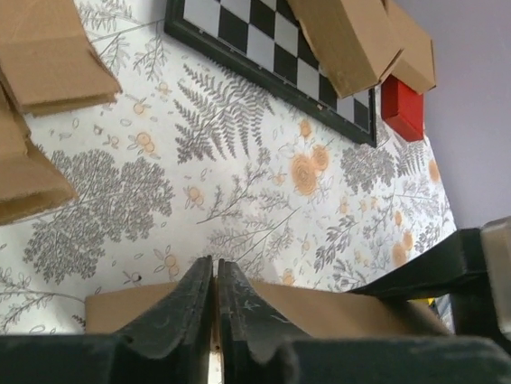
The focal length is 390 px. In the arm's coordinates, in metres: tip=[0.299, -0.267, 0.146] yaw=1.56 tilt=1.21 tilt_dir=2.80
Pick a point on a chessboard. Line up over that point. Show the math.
Chessboard: at (244, 32)
Where the gripper would land: (80, 283)
Error right in the picture ~ 0.123 m
Error up in the picture ~ 0.234 m
Picture right, in the arm's axes = (cos(yaw), sin(yaw)) = (cos(1.56), sin(1.56)) = (0.011, 1.000)
Picture up, in the arm's axes = (-sin(yaw), cos(yaw)) = (-1.000, 0.011)
Move = error right * picture right + error up * picture up = 0.123 * (0.011, 1.000) + 0.234 * (-1.000, 0.011) = (-0.233, 0.126) m
Target = tip + move = (0.299, -0.267) + (-0.233, 0.126) = (0.066, -0.141) m
Length of the move = sqrt((-0.233)**2 + 0.126**2) = 0.265 m
Lined up before moving (within 0.02 m)? 0.265 >= 0.02, so no
